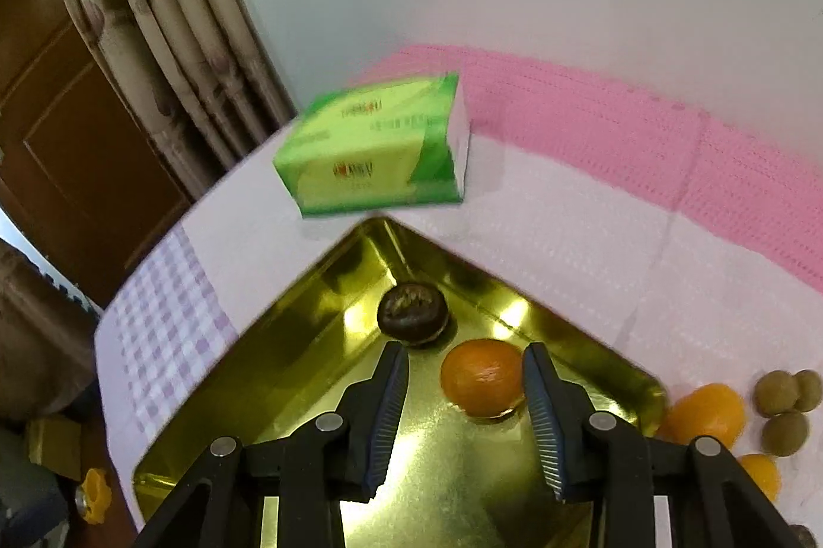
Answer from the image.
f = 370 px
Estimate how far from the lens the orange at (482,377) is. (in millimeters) The camera is 148 mm from the orange at (482,377).
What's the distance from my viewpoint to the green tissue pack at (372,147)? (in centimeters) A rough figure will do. The camera is 22 cm from the green tissue pack at (372,147).
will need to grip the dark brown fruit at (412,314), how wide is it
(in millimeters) My estimate is 38 mm.
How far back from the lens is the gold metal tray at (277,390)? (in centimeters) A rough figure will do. The depth is 19 cm.
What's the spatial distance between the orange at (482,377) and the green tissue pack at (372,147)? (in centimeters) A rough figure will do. roughly 15 cm
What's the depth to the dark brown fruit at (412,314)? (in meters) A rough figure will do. 0.18 m.
